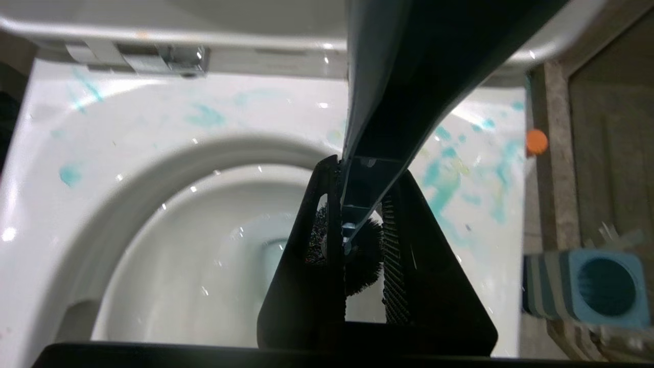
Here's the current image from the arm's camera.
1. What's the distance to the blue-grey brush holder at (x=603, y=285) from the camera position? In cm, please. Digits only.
46.0
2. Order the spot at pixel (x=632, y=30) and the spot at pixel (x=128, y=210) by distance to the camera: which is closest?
spot at pixel (x=128, y=210)
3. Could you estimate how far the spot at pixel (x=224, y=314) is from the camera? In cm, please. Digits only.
37.1
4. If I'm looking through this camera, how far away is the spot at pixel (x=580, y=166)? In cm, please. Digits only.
61.5
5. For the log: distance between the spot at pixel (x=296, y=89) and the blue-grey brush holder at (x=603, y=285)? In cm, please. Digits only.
50.9
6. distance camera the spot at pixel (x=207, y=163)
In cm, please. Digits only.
28.8
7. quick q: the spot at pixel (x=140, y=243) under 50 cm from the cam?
Yes.
